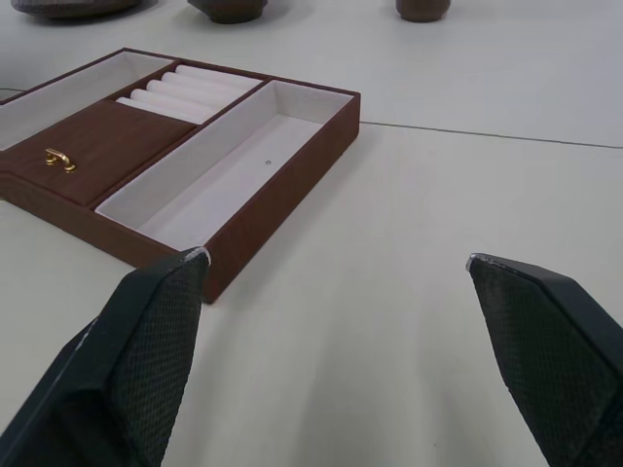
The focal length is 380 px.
greater camera distance (pixel [491, 304], pixel [103, 230]) ... pixel [103, 230]
depth at pixel [113, 265] ... 18.0 cm
pixel [384, 137] depth ... 25.0 cm
distance pixel [127, 315] to pixel [411, 249] ... 13.9 cm
range to pixel [142, 412] ... 6.3 cm
depth of pixel [127, 315] ... 6.5 cm
pixel [411, 249] depth ... 17.9 cm
est. distance pixel [142, 412] to pixel [491, 304] ... 7.9 cm
